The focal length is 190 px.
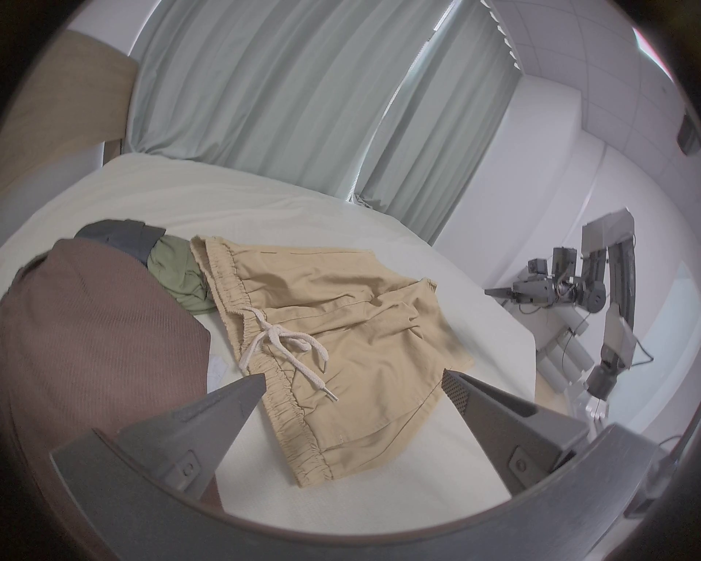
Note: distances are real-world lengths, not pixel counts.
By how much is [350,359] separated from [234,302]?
0.522ft

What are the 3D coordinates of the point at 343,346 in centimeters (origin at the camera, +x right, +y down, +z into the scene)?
(-1.0, 9.0, 25.2)

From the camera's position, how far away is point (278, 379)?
0.538 ft

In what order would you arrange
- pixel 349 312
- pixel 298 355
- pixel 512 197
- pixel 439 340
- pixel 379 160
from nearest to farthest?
pixel 298 355 < pixel 349 312 < pixel 439 340 < pixel 379 160 < pixel 512 197

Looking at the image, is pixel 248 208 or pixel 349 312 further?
pixel 248 208

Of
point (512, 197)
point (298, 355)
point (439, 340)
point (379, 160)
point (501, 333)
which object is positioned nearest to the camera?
point (298, 355)

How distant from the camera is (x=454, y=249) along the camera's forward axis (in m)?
2.067

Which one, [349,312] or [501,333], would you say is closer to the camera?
[349,312]

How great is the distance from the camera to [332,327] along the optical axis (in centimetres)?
23.7

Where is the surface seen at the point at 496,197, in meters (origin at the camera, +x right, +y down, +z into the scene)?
(1.637, -0.939, 1.680)

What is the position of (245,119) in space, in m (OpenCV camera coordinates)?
(-0.552, -0.849, 0.726)

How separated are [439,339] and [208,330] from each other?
0.405 meters

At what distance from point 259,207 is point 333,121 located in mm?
853

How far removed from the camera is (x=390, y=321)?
0.301m

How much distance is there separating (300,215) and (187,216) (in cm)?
35.9

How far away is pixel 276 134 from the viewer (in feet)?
2.777

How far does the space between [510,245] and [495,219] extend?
0.343 meters

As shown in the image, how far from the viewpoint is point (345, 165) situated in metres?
1.170

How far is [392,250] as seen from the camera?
742 mm

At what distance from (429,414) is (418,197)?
1867 mm

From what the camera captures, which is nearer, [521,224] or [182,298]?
[182,298]

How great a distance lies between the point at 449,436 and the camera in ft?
0.635

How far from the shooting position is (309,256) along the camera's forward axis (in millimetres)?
402
